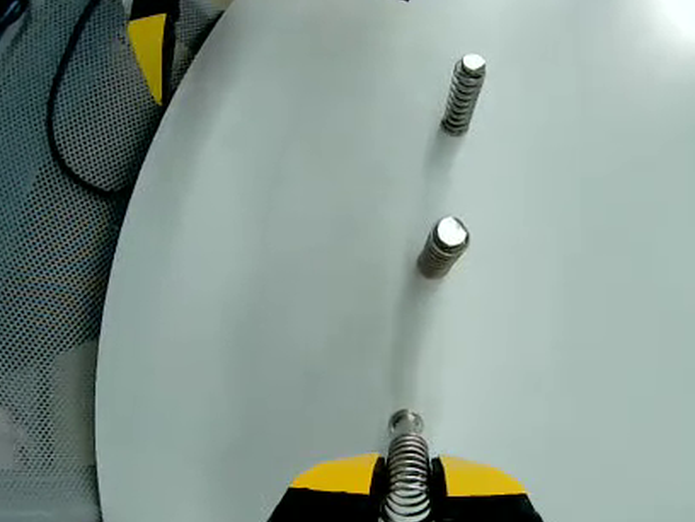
[INFO] depth to the point at (229, 263) (meters): 0.197
[INFO] the point at (206, 149) compared to the point at (583, 393), nearer: point at (583, 393)
[INFO] depth reading for the point at (608, 244) (meters): 0.174
[INFO] viewer distance to the point at (639, 415) (meters): 0.150
[INFO] depth order the point at (545, 469) vs the point at (658, 137) - farther: point at (658, 137)
[INFO] distance the point at (206, 149) to the point at (545, 469) (meters): 0.282
